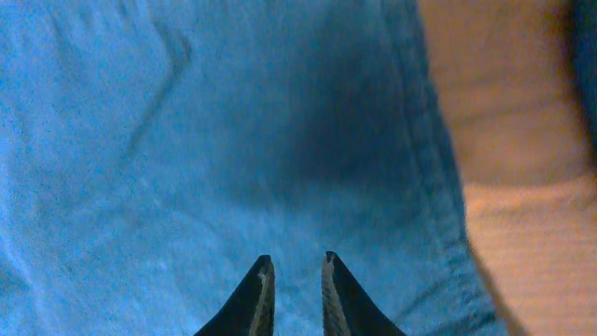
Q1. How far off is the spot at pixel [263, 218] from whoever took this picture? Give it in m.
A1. 0.166 m

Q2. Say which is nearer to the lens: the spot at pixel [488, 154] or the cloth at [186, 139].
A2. the spot at pixel [488, 154]

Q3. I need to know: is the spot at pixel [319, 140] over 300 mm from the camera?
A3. no

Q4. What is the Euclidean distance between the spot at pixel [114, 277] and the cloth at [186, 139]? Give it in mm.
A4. 97 mm

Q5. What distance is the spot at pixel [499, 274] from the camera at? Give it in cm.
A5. 14.7 cm

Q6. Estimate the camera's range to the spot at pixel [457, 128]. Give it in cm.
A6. 14.8 cm

